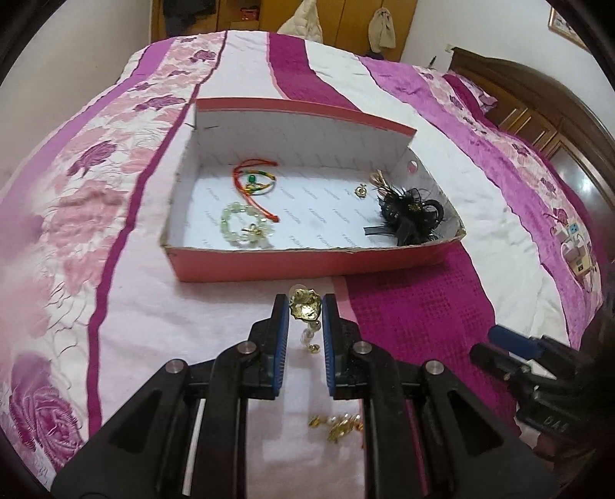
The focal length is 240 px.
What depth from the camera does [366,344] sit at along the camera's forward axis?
0.080 m

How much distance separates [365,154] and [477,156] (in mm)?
498

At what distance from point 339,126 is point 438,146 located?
353 mm

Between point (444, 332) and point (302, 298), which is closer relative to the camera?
point (302, 298)

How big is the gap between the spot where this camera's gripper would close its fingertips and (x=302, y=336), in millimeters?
41

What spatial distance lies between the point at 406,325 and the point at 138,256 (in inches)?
9.39

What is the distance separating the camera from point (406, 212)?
0.719 feet

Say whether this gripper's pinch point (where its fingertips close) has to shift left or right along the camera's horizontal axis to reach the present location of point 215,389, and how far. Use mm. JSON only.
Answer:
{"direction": "left", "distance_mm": 26}

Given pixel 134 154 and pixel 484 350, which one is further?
pixel 134 154

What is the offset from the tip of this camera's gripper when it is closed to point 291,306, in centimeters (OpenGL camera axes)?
(-0.6, 0.2, 1.0)

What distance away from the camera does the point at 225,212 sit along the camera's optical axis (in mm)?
214

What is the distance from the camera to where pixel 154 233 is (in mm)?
187

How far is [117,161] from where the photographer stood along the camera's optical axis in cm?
22.2

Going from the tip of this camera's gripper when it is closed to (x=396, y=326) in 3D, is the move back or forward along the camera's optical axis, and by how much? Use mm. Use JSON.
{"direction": "forward", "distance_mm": 45}

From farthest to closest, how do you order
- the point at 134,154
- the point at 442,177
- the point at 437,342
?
the point at 442,177
the point at 134,154
the point at 437,342

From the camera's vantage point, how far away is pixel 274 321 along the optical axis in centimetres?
9.3

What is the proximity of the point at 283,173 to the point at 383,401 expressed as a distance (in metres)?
0.255

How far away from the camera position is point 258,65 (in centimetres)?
66.9

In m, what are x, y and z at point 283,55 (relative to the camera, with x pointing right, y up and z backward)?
(-0.086, 0.808, -0.764)

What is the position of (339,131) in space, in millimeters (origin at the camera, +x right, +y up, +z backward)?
(42, 133, -253)

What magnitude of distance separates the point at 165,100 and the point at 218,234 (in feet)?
1.369

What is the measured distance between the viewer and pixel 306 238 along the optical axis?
21.4 cm

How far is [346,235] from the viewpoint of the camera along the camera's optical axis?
22.7cm

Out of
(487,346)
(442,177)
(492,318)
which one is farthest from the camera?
(442,177)

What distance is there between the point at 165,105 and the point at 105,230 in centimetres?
32.9

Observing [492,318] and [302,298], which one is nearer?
[302,298]

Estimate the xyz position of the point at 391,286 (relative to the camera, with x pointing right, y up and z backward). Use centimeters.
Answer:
(7.9, -3.8, -20.0)
